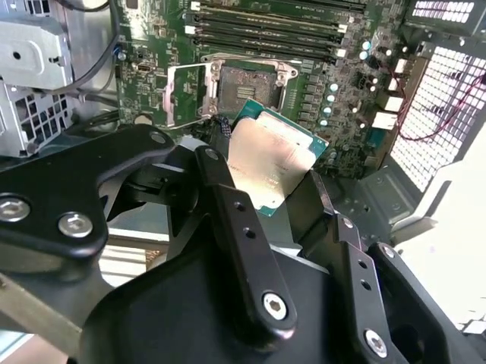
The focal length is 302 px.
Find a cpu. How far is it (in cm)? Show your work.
Position in the image: (267, 162)
Edge pixels: (229, 138), (300, 181)
Span in pixels = √((300 - 229)² + (181 - 138)²) = 83 px
Physical span ≈ 4.3 cm
Distance = focal length · physical span / span in pixels = 302 · 4.3 / 83 = 15.6 cm
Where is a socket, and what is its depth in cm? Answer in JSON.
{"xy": [239, 91], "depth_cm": 32.9}
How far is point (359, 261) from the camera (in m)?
0.10
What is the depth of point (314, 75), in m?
0.32
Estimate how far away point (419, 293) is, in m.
0.10
